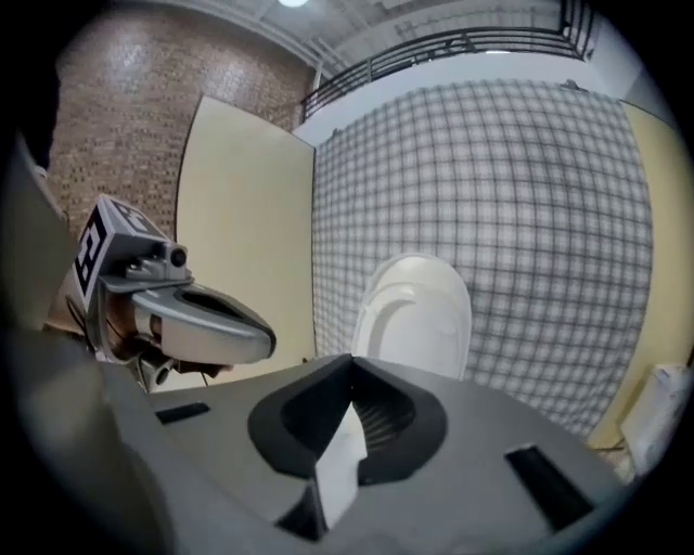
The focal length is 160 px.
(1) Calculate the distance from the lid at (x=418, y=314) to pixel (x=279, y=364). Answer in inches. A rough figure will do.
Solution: 42 inches
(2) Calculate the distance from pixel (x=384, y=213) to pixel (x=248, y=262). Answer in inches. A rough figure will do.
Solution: 31 inches
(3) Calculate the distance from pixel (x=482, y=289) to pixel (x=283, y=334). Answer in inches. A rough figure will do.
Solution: 47 inches
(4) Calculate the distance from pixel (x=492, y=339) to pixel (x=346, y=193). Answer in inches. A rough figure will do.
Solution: 40 inches
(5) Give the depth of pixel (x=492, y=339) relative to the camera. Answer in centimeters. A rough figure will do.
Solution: 48 centimeters
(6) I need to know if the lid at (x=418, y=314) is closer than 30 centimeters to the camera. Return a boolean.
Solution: false
